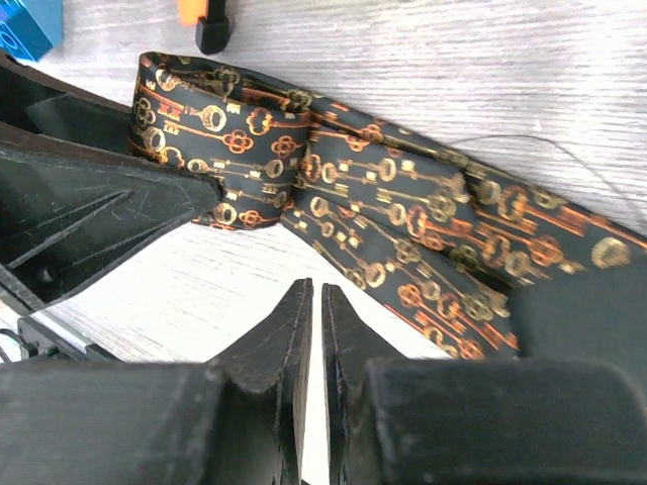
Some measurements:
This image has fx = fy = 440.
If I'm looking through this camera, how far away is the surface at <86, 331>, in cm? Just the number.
39.8
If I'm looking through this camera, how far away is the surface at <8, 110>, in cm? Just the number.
18.0
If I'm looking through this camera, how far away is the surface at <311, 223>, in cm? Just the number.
21.6
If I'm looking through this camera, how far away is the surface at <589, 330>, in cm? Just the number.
15.7
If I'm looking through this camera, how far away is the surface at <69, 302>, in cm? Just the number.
40.7
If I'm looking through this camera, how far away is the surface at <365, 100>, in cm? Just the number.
19.5
